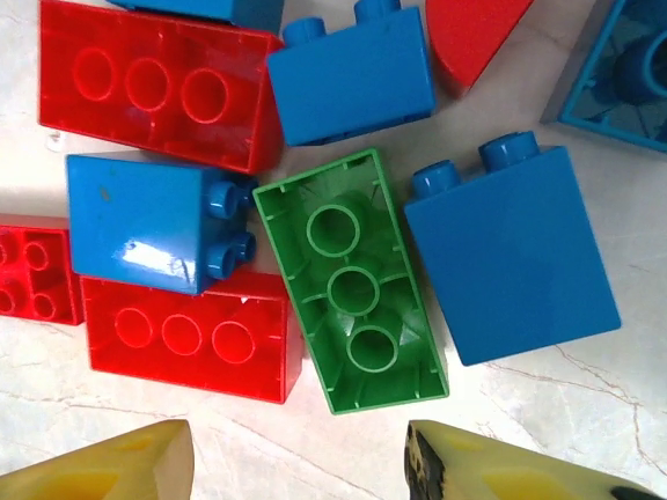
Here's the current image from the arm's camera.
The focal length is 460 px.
Q: Is the gap between the fingertips and the blue brick located at (159,223) smaller than 0.03 m? Yes or no?
A: No
Q: From the wrist camera, does the red lego located at (155,82) show up left or right of the gripper?
A: Left
Q: What move in the plane at right angles to the fingers makes the tool tip face the blue lego located at (506,241) head-on? Measure in m.
A: Right: 0.042 m and up: 0.038 m
Q: For the gripper to line up with the red lego located at (155,82), what vertical move in the gripper's own frame is needed? Measure in m.
A: Up: 0.065 m
Q: What's the remaining forward stroke to the blue lego located at (506,241)? Measure in m.
A: 0.017 m
Q: Would the red lego located at (155,82) remain out ahead of the end effector after it moves 0.1 m forward? Yes or no?
A: No
